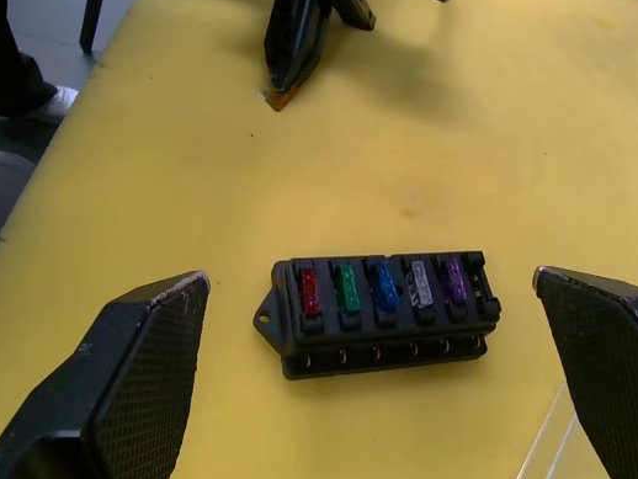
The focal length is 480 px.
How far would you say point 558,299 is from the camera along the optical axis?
9.2cm

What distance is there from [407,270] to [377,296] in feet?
0.07

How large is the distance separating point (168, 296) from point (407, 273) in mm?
137

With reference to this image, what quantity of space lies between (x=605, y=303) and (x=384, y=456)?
0.464 feet

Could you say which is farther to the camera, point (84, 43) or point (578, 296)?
point (84, 43)

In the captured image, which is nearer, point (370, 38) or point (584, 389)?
point (584, 389)

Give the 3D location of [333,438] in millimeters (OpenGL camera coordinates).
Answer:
(6, -81, -192)

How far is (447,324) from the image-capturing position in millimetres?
195

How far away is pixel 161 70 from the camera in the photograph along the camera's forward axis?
0.27 metres

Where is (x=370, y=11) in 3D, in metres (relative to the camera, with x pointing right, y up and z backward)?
(0.033, 0.149, -0.311)

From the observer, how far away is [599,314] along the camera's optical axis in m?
0.08

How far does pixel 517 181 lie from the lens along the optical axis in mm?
285

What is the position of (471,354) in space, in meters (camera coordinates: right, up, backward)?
(0.067, -0.051, -0.209)

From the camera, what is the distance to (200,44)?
283 mm

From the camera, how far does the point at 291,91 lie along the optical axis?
274 millimetres

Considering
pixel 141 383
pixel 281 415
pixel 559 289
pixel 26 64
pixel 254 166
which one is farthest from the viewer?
pixel 26 64

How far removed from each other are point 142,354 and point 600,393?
7.4 centimetres

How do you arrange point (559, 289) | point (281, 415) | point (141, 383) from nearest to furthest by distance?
1. point (141, 383)
2. point (559, 289)
3. point (281, 415)

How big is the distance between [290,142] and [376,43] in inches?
4.25

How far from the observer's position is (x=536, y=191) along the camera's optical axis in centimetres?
28.5

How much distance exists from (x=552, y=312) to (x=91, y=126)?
0.760 ft

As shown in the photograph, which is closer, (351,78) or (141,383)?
(141,383)

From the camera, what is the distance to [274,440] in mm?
186
